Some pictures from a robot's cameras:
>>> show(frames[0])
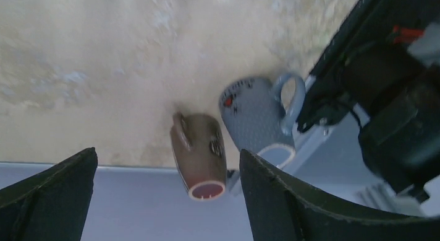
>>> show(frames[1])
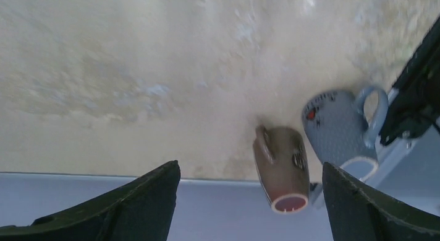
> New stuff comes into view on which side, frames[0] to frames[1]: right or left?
left
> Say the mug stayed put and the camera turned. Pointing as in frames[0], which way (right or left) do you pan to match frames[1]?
left
